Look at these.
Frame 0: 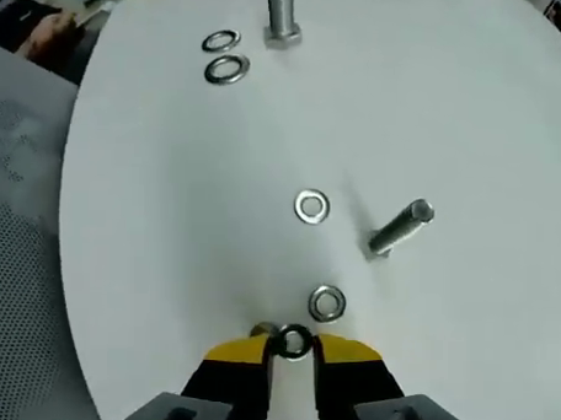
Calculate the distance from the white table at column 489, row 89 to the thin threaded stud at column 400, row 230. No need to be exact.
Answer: ~0.21 meters
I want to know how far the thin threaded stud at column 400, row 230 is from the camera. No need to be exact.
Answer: ~0.09 meters
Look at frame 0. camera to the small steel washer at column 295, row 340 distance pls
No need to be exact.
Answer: ~0.12 meters
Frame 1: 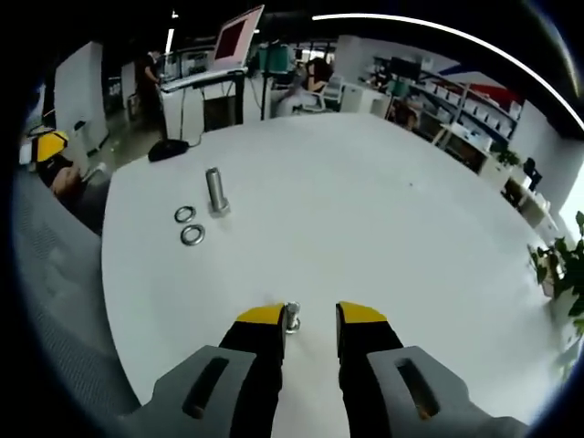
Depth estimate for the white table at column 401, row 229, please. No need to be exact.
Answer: ~0.29 meters
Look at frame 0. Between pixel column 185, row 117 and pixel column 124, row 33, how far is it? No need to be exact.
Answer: ~0.22 meters
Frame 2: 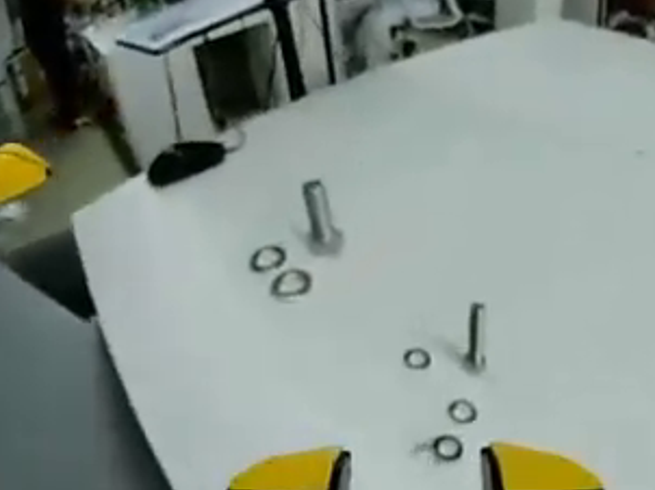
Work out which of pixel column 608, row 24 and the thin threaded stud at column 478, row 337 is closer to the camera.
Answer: The thin threaded stud at column 478, row 337
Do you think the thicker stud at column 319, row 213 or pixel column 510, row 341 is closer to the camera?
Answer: Pixel column 510, row 341
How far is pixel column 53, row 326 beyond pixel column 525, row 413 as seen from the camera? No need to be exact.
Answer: ~0.08 meters
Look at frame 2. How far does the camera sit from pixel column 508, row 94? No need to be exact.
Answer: ~0.64 meters
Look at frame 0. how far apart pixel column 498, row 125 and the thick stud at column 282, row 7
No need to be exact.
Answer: ~0.20 meters
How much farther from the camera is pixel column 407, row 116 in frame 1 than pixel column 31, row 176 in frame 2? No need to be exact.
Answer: 3.12 meters
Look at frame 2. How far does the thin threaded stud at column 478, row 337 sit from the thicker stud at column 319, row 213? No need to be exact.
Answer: ~0.18 meters
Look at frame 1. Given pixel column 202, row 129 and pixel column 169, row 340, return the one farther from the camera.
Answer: Pixel column 202, row 129
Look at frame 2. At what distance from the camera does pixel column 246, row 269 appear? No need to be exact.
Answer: ~0.42 meters
